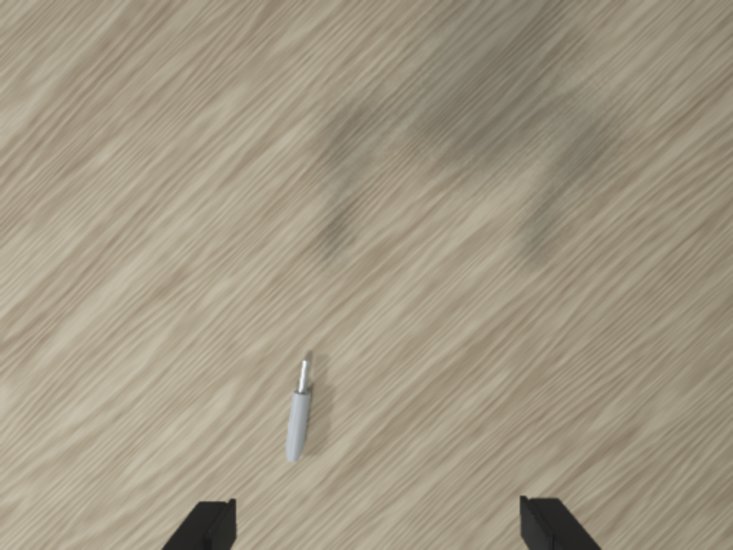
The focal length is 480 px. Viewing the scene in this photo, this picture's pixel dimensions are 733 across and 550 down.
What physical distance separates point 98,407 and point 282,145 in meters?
0.180

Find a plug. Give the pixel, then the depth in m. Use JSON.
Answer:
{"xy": [298, 417], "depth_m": 0.254}

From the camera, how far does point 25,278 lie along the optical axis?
26.8 centimetres

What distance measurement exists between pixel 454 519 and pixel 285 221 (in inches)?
7.40

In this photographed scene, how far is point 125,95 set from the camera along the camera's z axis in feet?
0.868

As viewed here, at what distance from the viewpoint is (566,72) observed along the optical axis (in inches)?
10.06

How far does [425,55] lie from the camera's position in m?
0.258

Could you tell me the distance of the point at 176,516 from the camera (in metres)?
0.267

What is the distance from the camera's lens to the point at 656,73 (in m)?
0.254

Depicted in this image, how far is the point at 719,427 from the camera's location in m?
0.255

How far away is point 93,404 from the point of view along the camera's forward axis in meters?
0.268

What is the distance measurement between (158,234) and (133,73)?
0.090m

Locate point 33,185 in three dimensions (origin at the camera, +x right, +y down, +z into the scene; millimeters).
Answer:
(-187, -50, 267)

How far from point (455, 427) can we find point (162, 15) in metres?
0.279

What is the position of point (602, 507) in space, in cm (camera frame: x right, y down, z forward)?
(12.8, 12.6, 25.8)
